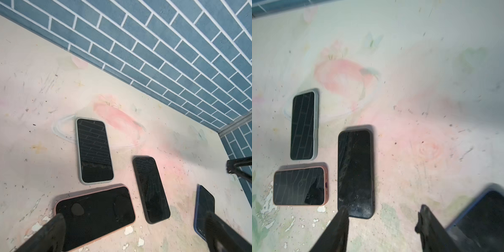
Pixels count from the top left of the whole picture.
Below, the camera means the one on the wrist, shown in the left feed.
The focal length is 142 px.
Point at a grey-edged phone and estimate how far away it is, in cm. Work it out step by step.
Position in the image: (94, 153)
Edge pixels: (90, 118), (97, 183)
Size in pixels = sqrt((97 - 90)^2 + (183 - 118)^2) = 65 px
Real size: about 14.7 cm
Distance from the camera = focal length * real size / size in pixels = 142 * 14.7 / 65 = 32.1 cm
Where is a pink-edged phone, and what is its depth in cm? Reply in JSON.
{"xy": [95, 214], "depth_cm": 25.7}
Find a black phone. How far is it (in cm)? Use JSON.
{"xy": [150, 189], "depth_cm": 35.5}
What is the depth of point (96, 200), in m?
0.271
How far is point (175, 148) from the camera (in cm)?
51.6
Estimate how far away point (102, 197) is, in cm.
27.9
